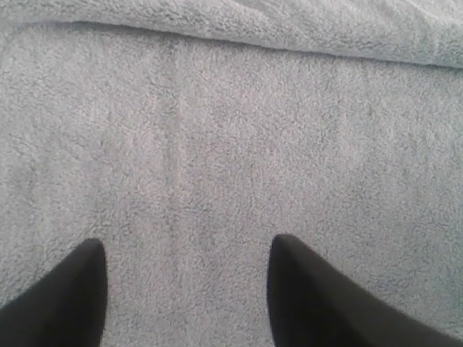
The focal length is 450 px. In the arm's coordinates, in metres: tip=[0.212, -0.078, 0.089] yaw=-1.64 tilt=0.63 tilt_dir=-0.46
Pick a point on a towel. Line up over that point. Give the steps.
Towel: at (181, 117)
Spot straight below the gripper: (137, 280)
Gap right in the image ≈ 0.021 m
Gap up in the image ≈ 0.082 m
Image right, in the arm's axes = (cos(yaw), sin(yaw)) = (cos(-1.64), sin(-1.64)) = (-0.069, -0.998)
Image up, in the arm's axes = (-sin(yaw), cos(yaw)) = (0.998, -0.069)
Move = gap right · image right + gap up · image up = 0.021 · (-0.069, -0.998) + 0.082 · (0.998, -0.069) = (0.080, -0.027) m
Target = tip + move = (0.212, -0.078) + (0.080, -0.027) = (0.292, -0.105) m
Distance to move = √(0.080² + (-0.027)²) = 0.084 m
Lined up already (within 0.02 m)? 0.084 ≥ 0.02, so no
